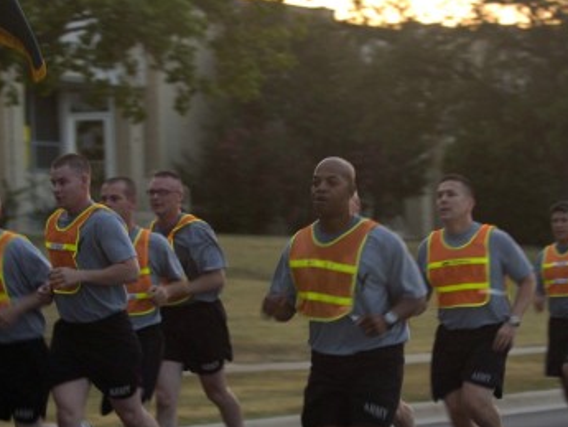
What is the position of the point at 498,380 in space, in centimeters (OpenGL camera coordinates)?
(132, -102, -1147)

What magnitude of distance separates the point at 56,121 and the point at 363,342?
35.7 meters

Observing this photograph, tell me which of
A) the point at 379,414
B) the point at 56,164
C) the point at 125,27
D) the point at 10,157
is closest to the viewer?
the point at 379,414

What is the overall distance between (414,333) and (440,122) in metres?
15.7

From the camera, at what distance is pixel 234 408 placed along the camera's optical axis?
12.1 metres

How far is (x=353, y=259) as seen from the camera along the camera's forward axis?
853 centimetres

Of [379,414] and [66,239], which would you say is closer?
[379,414]

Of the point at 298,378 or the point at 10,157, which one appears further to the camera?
the point at 10,157

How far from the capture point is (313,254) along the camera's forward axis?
863 cm

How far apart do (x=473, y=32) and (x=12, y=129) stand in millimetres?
10807

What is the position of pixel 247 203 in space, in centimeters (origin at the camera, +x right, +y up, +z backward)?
(-86, 23, -4394)

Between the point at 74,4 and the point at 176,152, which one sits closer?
the point at 74,4

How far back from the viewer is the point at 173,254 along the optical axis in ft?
37.4

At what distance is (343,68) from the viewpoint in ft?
149

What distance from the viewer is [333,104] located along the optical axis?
152 ft

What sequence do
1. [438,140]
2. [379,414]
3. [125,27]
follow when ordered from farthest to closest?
[438,140]
[125,27]
[379,414]

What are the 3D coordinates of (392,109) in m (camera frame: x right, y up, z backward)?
(2.53, 2.42, -43.41)

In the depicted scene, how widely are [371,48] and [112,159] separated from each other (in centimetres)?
699

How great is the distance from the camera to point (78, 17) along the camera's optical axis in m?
21.4

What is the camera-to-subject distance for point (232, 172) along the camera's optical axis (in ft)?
145

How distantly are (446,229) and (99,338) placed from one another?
2.64m

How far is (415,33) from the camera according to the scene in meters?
43.4

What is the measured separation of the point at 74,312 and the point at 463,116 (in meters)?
33.8
